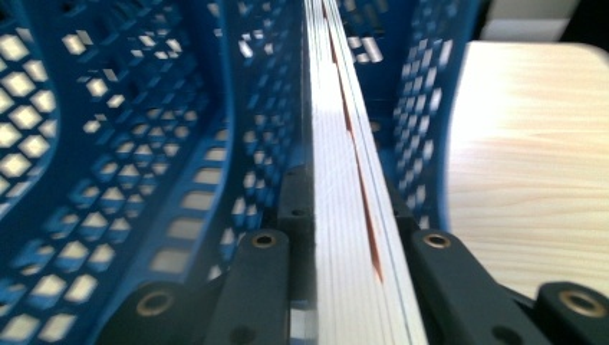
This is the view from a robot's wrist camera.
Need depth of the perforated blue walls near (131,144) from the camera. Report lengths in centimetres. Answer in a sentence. The depth of the perforated blue walls near (131,144) is 19.0 centimetres.
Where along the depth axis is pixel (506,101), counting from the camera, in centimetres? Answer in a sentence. Seen from the camera, pixel (506,101) lies at a depth of 29.0 centimetres.
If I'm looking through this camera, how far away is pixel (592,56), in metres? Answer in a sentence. Relative to the camera, pixel (592,56) sits at a depth of 0.333 metres.
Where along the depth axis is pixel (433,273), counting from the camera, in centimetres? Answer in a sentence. The depth of pixel (433,273) is 6.2 centimetres.
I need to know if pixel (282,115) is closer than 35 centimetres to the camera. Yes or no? Yes.
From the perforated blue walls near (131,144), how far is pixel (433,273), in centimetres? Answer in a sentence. As the crow flies, the perforated blue walls near (131,144) to pixel (433,273) is 18.7 centimetres.
